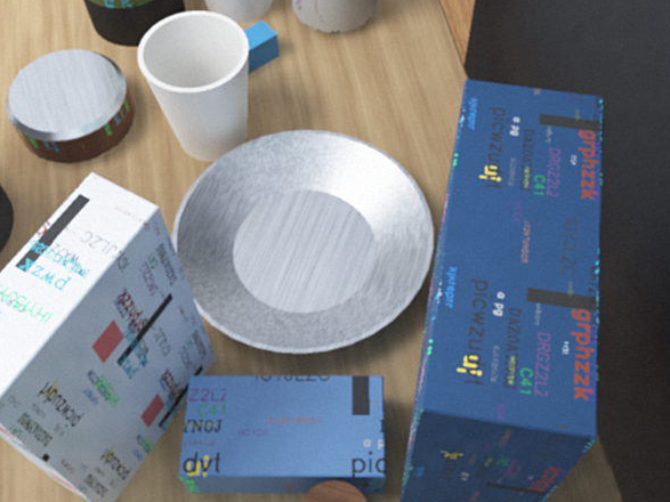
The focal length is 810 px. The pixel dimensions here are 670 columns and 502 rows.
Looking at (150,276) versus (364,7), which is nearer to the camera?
(150,276)

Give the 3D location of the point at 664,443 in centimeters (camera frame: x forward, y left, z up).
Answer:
(54.2, -22.4, -13.1)

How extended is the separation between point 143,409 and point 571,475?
0.247 meters

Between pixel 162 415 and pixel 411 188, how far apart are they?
0.217 metres

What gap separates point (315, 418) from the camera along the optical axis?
44.9cm

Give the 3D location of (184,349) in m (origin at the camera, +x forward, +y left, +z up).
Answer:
(0.456, 0.085, -0.056)

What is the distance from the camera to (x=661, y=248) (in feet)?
1.639

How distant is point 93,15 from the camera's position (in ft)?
2.075

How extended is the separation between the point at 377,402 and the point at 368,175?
17.4cm

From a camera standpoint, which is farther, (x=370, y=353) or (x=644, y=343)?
(x=644, y=343)

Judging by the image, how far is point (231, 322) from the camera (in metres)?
0.498

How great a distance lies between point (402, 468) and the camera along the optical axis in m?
0.470

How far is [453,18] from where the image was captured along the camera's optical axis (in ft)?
5.207

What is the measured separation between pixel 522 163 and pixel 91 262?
187 millimetres

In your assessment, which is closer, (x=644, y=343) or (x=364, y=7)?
(x=644, y=343)

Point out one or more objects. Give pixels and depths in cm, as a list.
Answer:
- box [283, 434]: 44.5 cm
- plate [304, 241]: 54.6 cm
- cup [198, 64]: 57.3 cm

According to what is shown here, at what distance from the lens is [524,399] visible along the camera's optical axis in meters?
0.288

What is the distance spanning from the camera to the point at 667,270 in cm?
49.7
